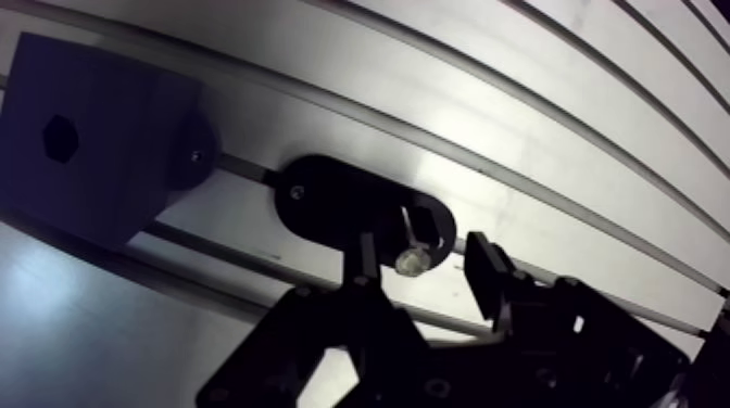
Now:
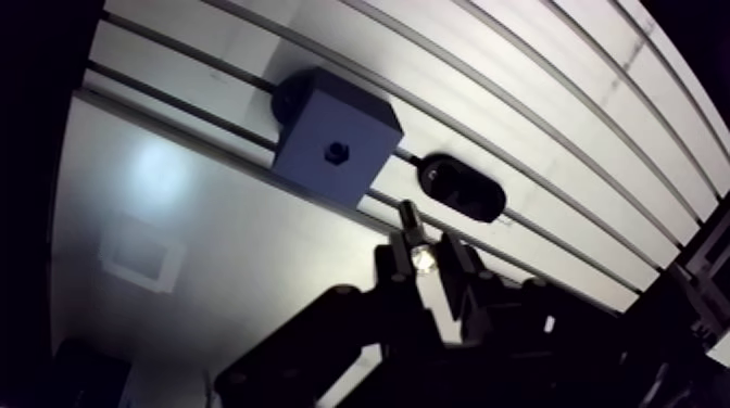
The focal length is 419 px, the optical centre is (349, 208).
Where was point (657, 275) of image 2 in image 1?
[721, 304]
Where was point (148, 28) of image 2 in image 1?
out of view
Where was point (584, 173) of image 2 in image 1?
[585, 153]
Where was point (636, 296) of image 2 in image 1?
[700, 340]
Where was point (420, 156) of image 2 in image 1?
[276, 167]
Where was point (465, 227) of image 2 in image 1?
[397, 291]
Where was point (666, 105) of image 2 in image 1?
[668, 26]
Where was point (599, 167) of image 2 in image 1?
[604, 144]
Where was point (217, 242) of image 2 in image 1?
[22, 347]
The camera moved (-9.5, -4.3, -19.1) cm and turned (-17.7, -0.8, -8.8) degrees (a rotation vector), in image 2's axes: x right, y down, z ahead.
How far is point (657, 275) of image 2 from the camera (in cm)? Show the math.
In image 1: (721, 304)
Lens distortion: too large to triangulate
Depth by eye ≈ 51.6 cm
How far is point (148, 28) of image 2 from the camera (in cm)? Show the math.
In image 1: out of view, so can't triangulate
Depth by eye ≈ 31.3 cm
